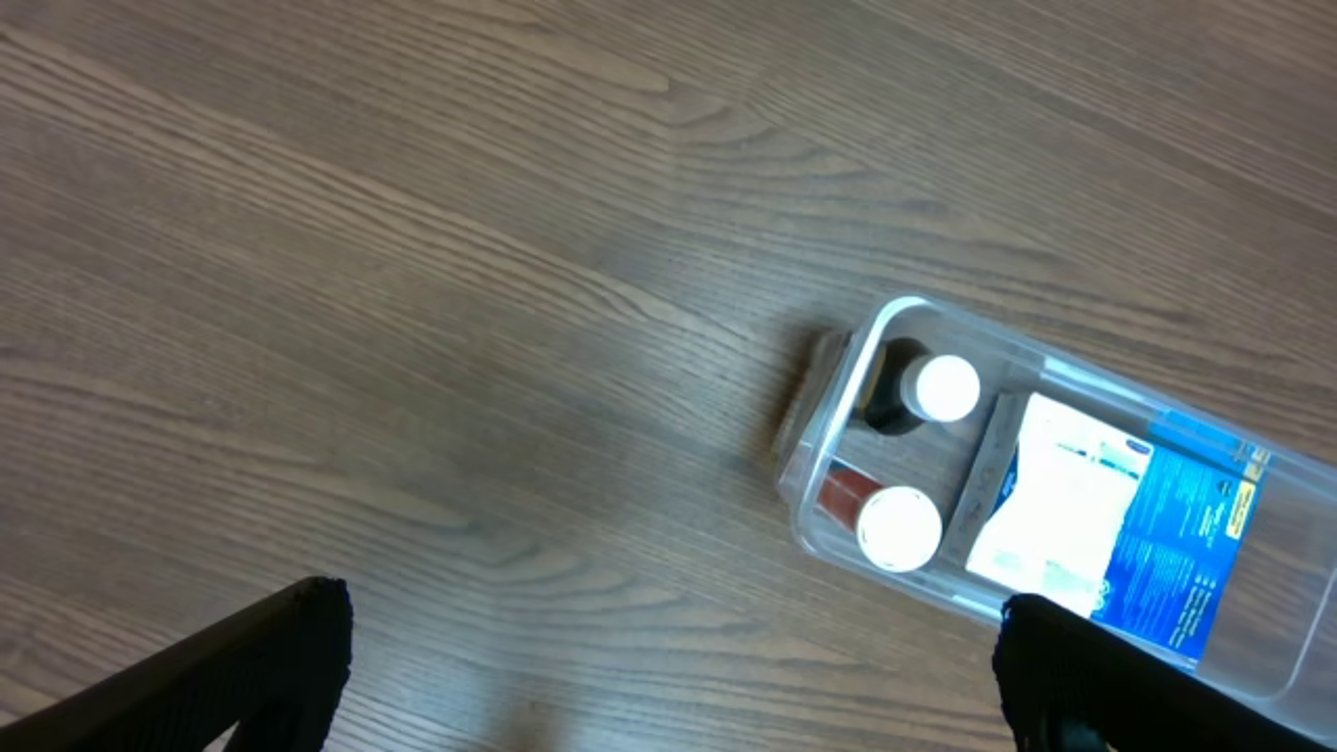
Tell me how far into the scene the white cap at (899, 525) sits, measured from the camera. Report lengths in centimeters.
27.1 cm
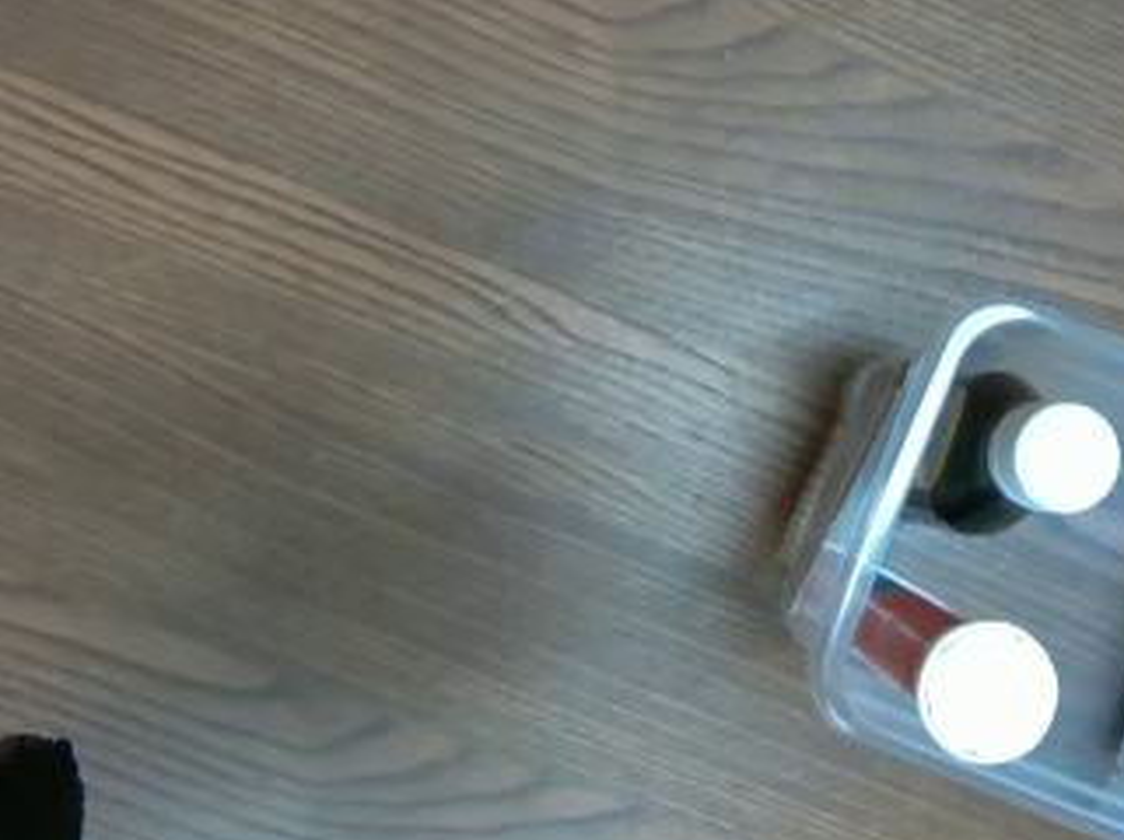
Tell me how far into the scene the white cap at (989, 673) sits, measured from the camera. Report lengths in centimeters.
27.4 cm
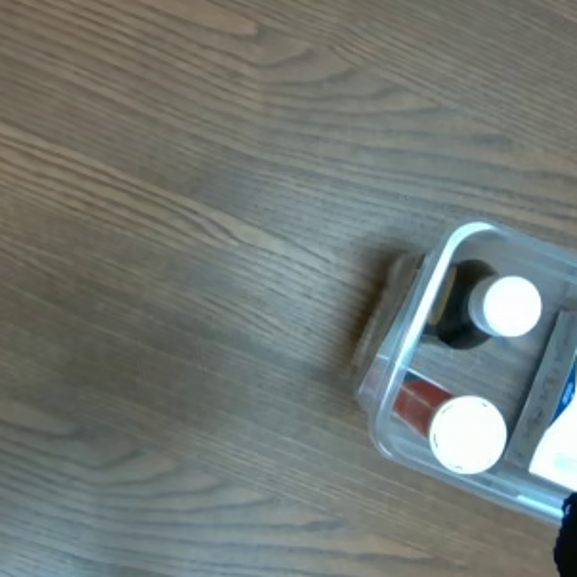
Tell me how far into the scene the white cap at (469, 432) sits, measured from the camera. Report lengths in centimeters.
27.2 cm
